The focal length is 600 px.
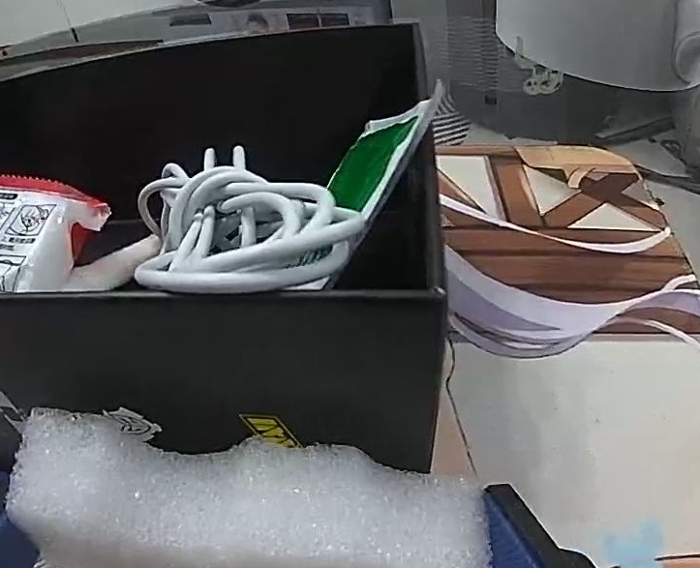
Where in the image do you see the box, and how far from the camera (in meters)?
(129, 364), 0.100 meters

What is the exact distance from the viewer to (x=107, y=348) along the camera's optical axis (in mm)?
98

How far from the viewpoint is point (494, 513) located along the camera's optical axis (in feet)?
0.34

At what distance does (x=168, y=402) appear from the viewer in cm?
10.8

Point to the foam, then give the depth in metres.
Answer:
(247, 522), 0.097 metres

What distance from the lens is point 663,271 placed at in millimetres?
191

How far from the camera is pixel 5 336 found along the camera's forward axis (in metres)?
0.10

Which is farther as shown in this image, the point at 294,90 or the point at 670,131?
the point at 670,131

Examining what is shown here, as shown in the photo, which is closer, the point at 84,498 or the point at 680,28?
the point at 84,498

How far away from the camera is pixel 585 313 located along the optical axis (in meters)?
0.18

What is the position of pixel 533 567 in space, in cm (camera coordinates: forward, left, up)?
(8.4, -3.1, -4.4)

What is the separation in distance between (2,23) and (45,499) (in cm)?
216.7

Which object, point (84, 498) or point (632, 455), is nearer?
point (84, 498)

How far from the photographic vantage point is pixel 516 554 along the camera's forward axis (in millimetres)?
90

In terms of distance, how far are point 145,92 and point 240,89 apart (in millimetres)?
33

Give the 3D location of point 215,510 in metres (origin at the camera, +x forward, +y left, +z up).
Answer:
(0.098, 0.023, -0.040)

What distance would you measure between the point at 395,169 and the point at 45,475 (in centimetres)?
8.6

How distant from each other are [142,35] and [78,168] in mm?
321

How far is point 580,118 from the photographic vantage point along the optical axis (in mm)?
279
